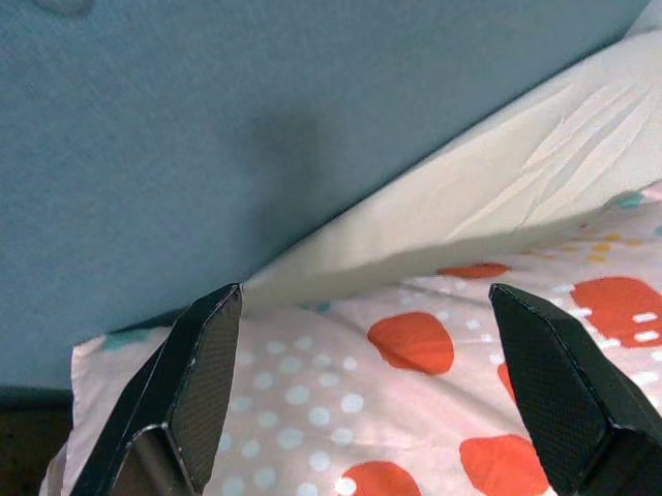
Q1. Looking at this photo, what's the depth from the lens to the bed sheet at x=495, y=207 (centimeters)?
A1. About 45.8 cm from the camera.

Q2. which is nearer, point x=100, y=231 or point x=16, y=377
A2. Should be point x=100, y=231.

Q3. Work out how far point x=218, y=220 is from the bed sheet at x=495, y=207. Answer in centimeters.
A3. That's roughly 30.0 cm.

